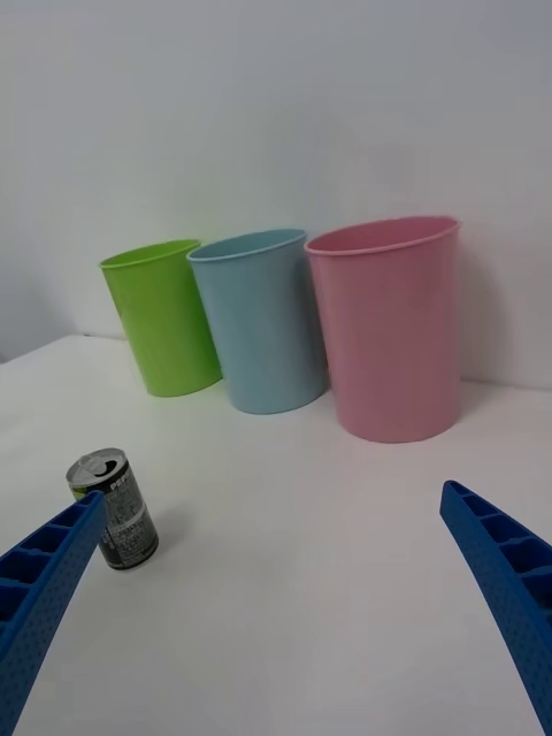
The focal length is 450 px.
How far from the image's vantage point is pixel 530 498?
0.403 meters

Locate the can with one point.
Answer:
[112,508]

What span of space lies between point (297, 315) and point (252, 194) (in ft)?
0.712

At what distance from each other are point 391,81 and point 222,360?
1.295ft

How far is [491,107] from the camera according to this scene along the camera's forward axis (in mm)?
457

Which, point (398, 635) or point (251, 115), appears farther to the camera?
point (251, 115)

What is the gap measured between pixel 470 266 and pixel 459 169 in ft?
0.365

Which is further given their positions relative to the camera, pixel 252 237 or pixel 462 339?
pixel 252 237

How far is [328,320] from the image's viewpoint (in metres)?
0.497

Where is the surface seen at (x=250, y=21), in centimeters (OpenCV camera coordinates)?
(-2.6, -43.8, 55.8)

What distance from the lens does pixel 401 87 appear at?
49.6 cm

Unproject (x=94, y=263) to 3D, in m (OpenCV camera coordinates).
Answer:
(-0.384, -0.234, 0.980)

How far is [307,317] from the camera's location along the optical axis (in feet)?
1.974

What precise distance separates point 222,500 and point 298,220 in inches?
15.78

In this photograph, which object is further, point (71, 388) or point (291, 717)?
point (71, 388)

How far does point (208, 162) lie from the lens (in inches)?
27.06

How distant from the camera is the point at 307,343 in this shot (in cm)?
61.1

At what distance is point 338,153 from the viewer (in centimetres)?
57.0
